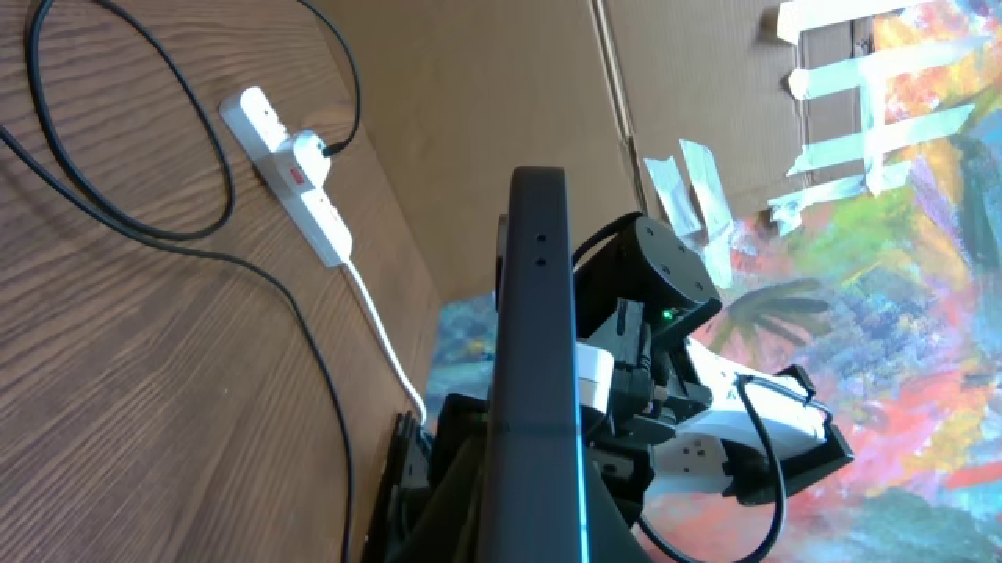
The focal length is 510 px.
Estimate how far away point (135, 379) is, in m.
0.308
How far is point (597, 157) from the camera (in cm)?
93.5
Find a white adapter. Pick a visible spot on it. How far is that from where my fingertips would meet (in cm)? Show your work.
Where the fingertips would meet: pixel (497, 462), depth ≈ 9.5 cm
White adapter: pixel (290, 161), depth ≈ 50.0 cm
Forward = object depth - fingertip depth = 50.0 - 9.5 = 40.5 cm
Right of the fingertips ≈ -20.9 cm
Down from the fingertips ≈ -15.4 cm
Straight-line distance = √(forward² + right² + down²) = √(40.5² + (-20.9)² + (-15.4)²) = 48.1 cm
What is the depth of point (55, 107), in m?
0.310
